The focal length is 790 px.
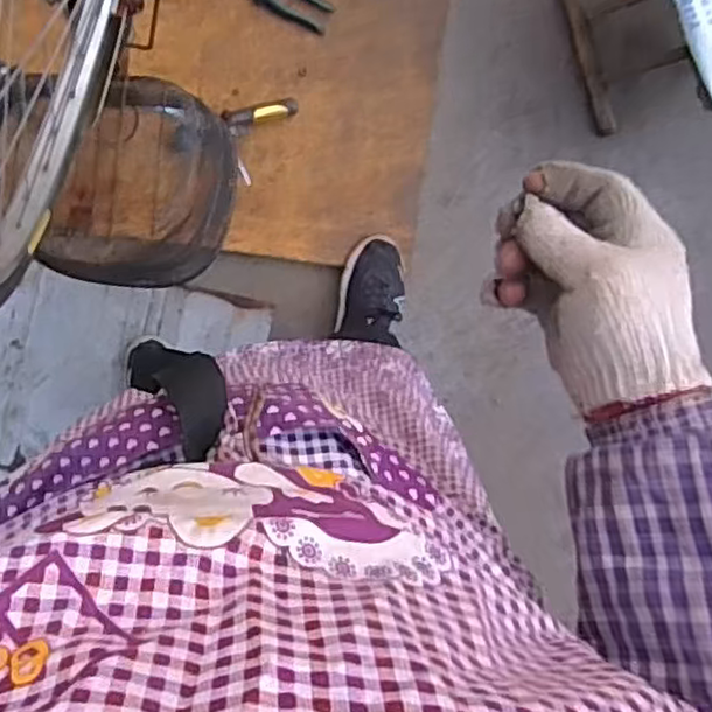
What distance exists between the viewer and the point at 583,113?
138.1 centimetres

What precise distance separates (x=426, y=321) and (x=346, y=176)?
0.931 ft

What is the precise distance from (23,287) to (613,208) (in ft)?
3.196

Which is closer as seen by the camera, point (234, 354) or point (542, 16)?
point (234, 354)

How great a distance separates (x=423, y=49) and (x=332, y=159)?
9.14 inches

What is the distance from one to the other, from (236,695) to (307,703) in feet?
0.051

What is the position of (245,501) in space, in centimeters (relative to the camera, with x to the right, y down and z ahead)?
(-4.1, 4.9, 28.1)

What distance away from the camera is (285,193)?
4.116ft

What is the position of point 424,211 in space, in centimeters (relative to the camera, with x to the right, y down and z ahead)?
(10.5, -25.0, 135.7)

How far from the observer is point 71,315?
1211 mm

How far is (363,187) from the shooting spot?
1300 mm

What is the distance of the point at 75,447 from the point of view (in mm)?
384

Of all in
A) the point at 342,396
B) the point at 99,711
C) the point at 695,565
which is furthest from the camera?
the point at 342,396

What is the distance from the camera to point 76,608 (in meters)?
0.212

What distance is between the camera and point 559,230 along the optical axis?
0.455 metres

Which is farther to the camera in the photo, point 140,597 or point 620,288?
point 620,288

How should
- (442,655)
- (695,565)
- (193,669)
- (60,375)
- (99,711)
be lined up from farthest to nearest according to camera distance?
(60,375) > (695,565) > (442,655) > (193,669) > (99,711)

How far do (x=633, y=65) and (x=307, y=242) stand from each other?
61.0 centimetres

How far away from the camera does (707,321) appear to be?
1.529m

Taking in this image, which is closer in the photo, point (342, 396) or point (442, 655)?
point (442, 655)

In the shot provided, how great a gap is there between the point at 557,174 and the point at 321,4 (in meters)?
0.898

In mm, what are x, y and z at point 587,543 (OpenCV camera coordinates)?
(108, 88, 434)

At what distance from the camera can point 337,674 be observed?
0.194m
